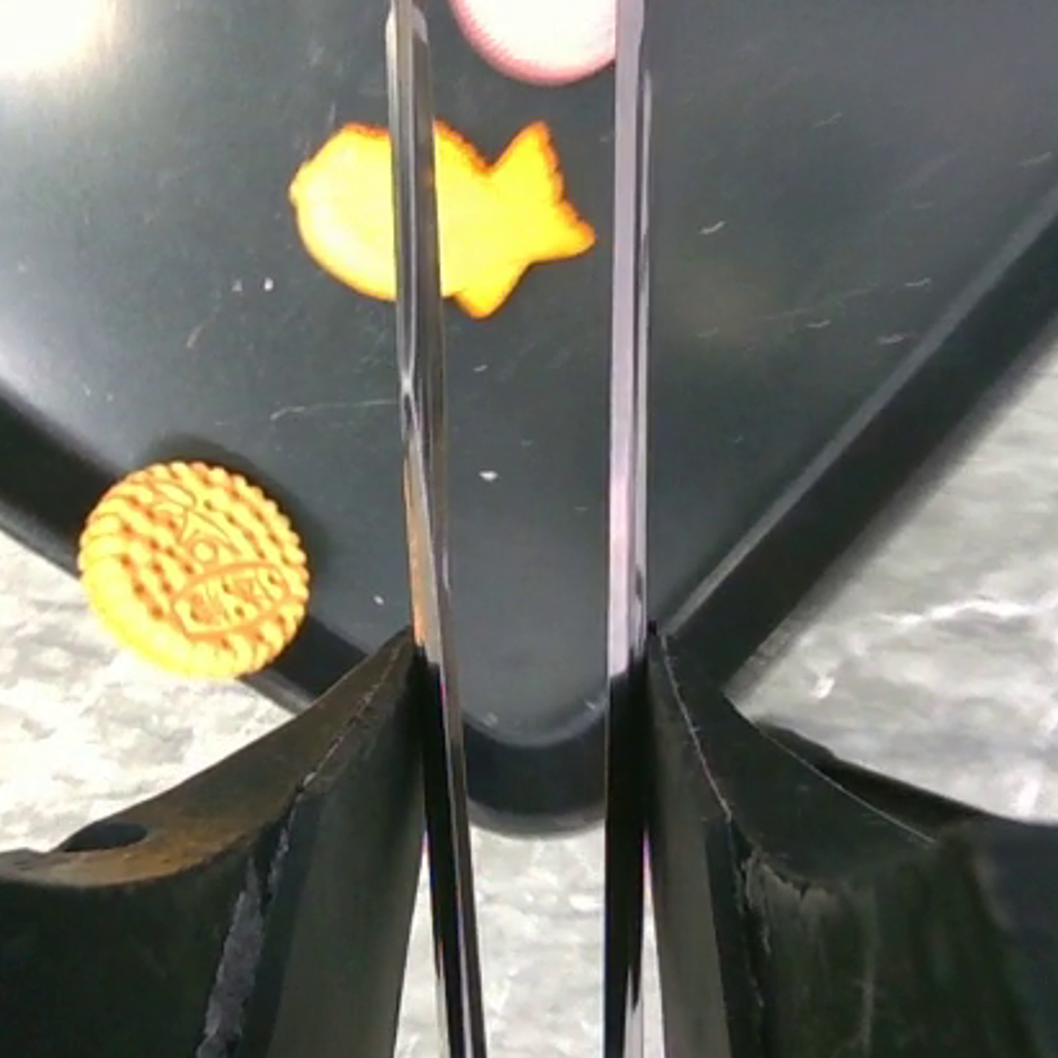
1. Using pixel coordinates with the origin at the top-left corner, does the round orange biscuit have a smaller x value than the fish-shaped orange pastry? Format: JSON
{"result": "yes"}
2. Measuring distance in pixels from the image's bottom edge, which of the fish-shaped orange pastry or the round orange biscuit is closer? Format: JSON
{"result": "the round orange biscuit"}
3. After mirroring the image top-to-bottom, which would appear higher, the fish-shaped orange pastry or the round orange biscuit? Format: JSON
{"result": "the round orange biscuit"}
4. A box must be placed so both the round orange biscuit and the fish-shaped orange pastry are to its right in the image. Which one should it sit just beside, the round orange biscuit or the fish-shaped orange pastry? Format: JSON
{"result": "the round orange biscuit"}
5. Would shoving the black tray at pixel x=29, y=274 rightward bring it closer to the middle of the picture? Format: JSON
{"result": "yes"}
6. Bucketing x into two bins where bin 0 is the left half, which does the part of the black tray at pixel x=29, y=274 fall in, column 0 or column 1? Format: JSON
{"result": "column 0"}
